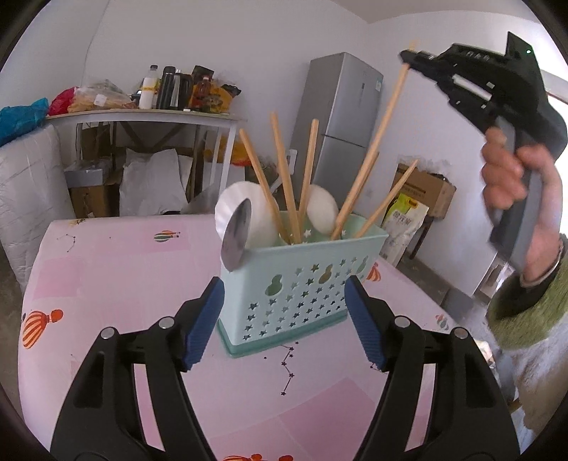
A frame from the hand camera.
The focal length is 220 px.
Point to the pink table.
(106, 277)
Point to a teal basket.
(302, 283)
